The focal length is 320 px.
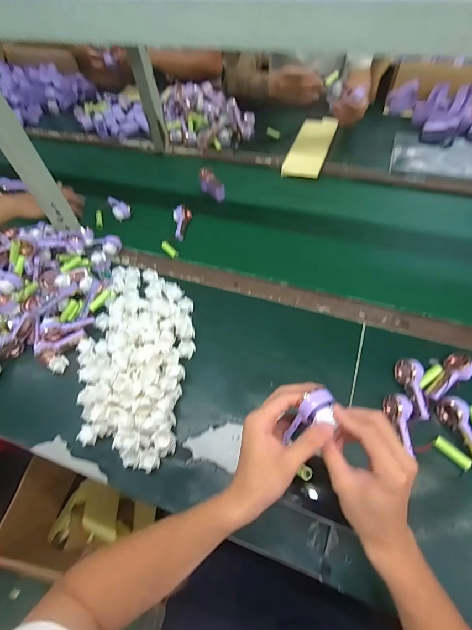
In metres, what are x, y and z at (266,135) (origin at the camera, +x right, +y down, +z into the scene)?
(0.091, -0.539, 0.964)

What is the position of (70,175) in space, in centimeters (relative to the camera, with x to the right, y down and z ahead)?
(-44.2, -37.3, 85.7)

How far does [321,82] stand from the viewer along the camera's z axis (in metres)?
0.797

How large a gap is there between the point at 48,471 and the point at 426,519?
32.66 inches

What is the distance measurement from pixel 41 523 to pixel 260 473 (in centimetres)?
85.0

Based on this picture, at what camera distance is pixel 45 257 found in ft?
2.206

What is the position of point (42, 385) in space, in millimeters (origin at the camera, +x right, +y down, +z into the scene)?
(-347, 125, 574)

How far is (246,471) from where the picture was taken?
32.4 centimetres

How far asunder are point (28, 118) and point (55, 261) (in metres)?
0.831

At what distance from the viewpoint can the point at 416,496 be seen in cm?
44.9

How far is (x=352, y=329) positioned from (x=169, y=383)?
0.342 meters

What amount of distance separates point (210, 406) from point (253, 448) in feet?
0.730

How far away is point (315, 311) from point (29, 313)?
55.0 cm

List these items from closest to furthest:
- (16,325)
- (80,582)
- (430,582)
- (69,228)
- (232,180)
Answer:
(430,582) < (80,582) < (16,325) < (69,228) < (232,180)

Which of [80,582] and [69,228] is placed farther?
[69,228]

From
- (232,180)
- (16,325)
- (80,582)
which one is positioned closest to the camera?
(80,582)

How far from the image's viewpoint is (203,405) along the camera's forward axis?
540mm

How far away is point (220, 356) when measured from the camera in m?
0.588

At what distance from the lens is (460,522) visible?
1.405ft

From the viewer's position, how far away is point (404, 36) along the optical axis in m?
0.993

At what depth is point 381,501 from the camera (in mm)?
295

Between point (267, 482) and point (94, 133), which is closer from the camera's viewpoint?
point (267, 482)

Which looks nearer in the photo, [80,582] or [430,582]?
[430,582]
